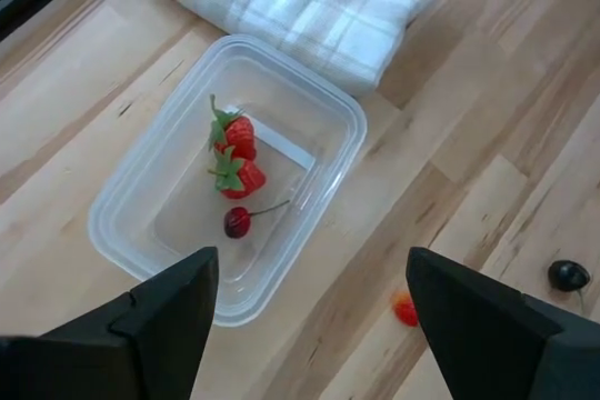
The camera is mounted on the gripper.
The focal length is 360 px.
Q1. If a horizontal line sweeps up the photo from its bottom edge, which would it touch first, the cherry @ (x=237, y=218) or the red strawberry @ (x=405, y=309)?
A1. The red strawberry.

Q2. Does dragging the red strawberry @ (x=405, y=309) rightward take it away from the middle of the image?
A2. Yes.

Q3. Seen from the camera, which direction should I sweep my arm to get from the cherry @ (x=237, y=218) over to the red strawberry @ (x=405, y=309): left or right?
A3. Right.

